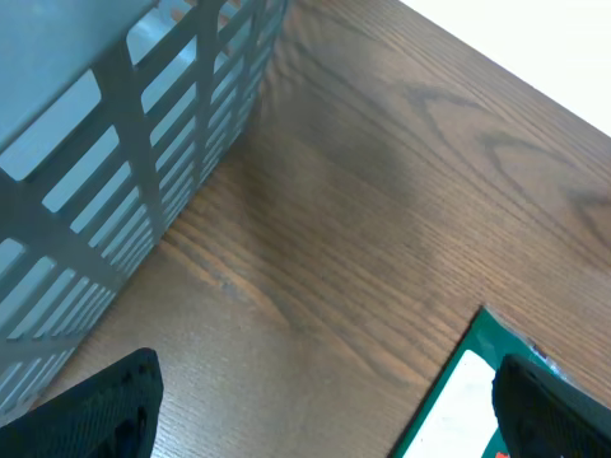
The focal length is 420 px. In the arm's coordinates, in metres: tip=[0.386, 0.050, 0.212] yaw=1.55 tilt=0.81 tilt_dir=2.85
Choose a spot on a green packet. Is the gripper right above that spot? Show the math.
Green packet: pixel (453, 430)
Going straight down, the gripper lands at: (239, 366)
Gap right in the image ≈ 0.167 m
Gap up in the image ≈ -0.046 m
Image right, in the arm's axes = (cos(yaw), sin(yaw)) = (cos(1.55), sin(1.55)) = (0.021, 1.000)
Image up, in the arm's axes = (-sin(yaw), cos(yaw)) = (-1.000, 0.021)
Move = gap right × image right + gap up × image up = 0.167 × (0.021, 1.000) + (-0.046) × (-1.000, 0.021) = (0.050, 0.166) m
Target = tip + move = (0.386, 0.050) + (0.050, 0.166) = (0.436, 0.216) m
Length of the move = √(0.050² + 0.166²) = 0.173 m
Lined up (within 0.02 m)? 0.173 ≥ 0.02, so no
